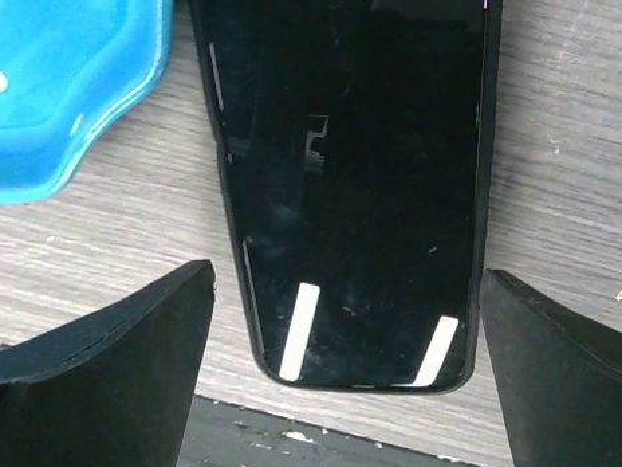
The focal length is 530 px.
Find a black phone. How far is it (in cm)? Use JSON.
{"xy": [347, 14], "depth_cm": 12.4}
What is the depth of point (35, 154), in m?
0.15
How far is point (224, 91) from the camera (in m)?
0.14
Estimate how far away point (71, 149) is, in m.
0.14
